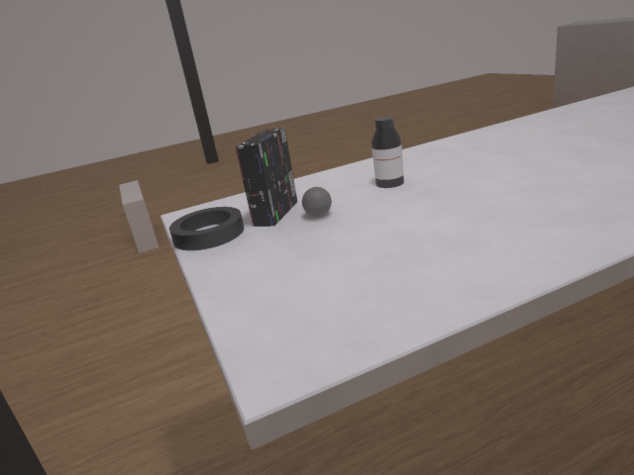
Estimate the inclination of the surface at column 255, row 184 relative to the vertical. 0°
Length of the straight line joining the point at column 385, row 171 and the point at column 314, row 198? 153 millimeters
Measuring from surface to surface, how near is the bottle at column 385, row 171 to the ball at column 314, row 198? 114 millimeters
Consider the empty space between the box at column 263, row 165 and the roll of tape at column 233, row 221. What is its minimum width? 13 millimeters
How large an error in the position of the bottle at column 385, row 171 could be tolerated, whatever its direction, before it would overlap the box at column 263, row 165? 136 millimeters
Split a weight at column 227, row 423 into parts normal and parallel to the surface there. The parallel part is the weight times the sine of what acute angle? 0°
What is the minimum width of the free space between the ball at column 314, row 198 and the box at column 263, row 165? 34 millimeters
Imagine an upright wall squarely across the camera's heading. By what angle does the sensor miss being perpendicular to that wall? 66°
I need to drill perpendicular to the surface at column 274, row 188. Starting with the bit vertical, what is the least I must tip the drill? 90°
